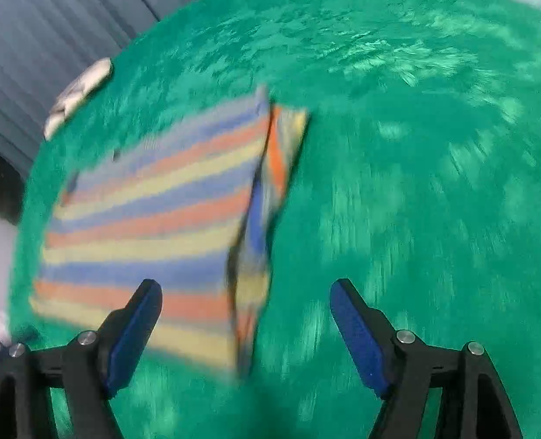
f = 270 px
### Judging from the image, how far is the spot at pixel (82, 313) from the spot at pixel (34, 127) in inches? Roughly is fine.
I'd say 84 inches.

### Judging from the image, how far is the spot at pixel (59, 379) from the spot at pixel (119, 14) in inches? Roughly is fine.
I'd say 83 inches.

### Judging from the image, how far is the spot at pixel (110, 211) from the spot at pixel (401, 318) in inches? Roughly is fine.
I'd say 13 inches.

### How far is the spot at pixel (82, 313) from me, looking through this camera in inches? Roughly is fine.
Looks like 9 inches.

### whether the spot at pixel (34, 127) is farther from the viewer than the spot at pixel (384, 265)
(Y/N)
Y.

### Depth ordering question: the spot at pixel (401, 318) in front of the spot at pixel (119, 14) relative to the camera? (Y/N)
Y.

